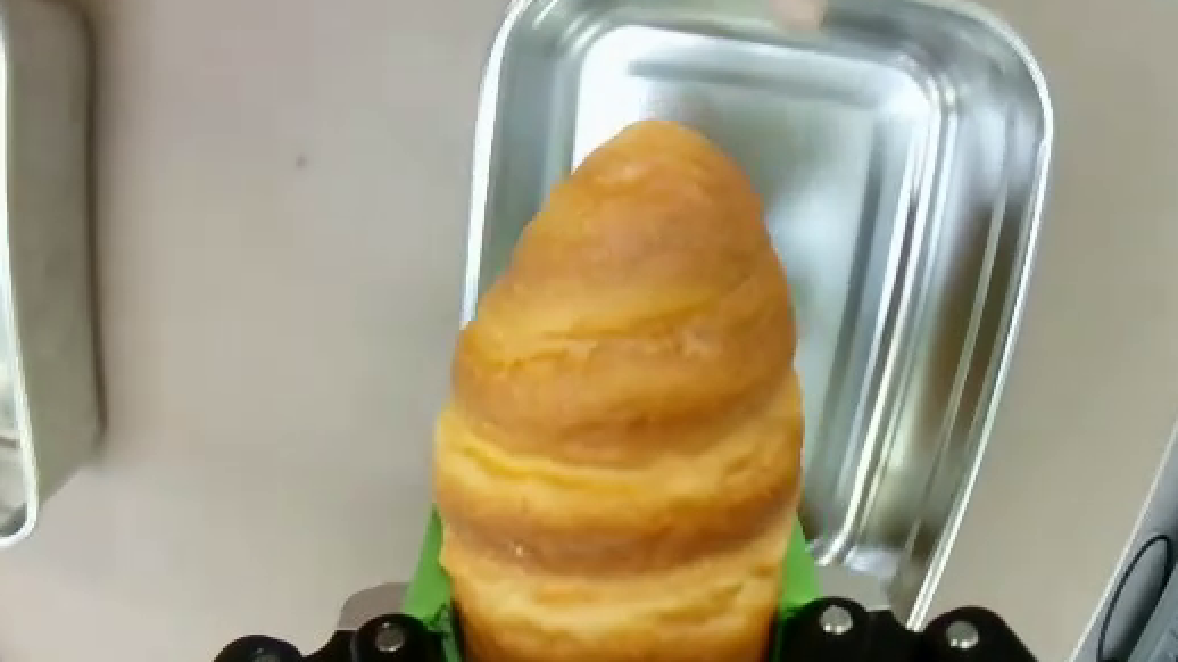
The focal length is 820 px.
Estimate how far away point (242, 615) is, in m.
0.29
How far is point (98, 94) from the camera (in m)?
0.23
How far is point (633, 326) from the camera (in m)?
0.10
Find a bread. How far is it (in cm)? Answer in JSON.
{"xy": [621, 419], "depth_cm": 10.4}
